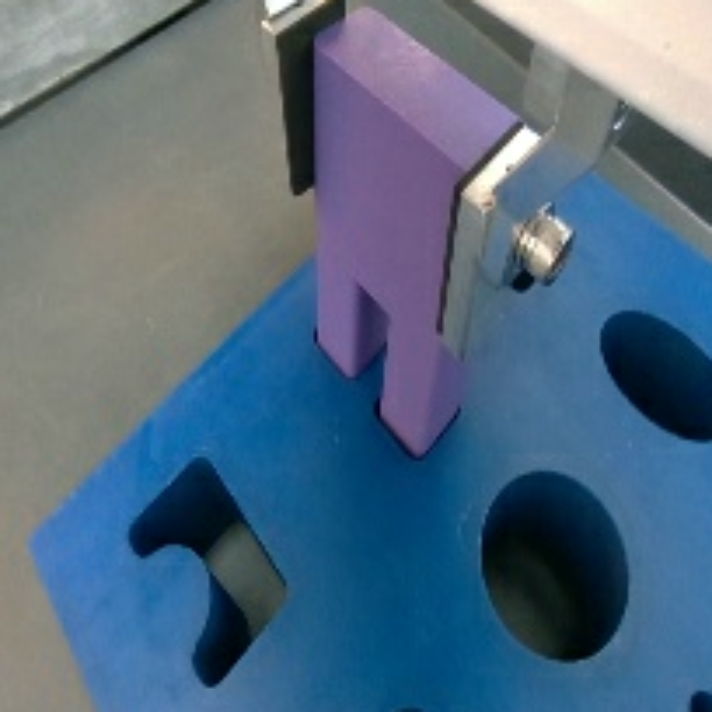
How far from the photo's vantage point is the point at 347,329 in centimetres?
17.8

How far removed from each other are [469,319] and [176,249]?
212mm

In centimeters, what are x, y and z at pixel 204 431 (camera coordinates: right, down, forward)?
(-5.3, 2.0, 19.1)

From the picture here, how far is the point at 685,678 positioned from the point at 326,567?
10.0 cm

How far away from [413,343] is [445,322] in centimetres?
1.8

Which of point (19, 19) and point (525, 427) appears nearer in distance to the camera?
point (525, 427)

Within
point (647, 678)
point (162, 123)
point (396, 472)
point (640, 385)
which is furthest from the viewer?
point (162, 123)

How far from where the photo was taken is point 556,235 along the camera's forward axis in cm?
10.5

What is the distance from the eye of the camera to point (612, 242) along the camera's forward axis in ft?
0.679

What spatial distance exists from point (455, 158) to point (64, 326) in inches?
9.45

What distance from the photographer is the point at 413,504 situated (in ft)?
0.558

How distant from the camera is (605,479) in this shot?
0.552ft

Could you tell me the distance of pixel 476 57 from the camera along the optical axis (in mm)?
336

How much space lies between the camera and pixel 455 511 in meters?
0.168

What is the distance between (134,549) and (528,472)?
127mm

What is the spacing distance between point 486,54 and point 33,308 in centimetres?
28.6

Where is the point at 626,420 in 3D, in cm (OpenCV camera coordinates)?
(8.8, 1.6, 17.6)

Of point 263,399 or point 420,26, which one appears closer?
point 263,399

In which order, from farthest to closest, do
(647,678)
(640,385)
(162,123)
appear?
(162,123) → (640,385) → (647,678)

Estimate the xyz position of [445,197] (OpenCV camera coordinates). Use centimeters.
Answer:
(2.0, -2.6, 11.9)

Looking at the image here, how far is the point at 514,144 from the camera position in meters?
0.115

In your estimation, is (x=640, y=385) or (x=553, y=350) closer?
(x=553, y=350)

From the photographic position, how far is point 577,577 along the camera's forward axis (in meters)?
0.191
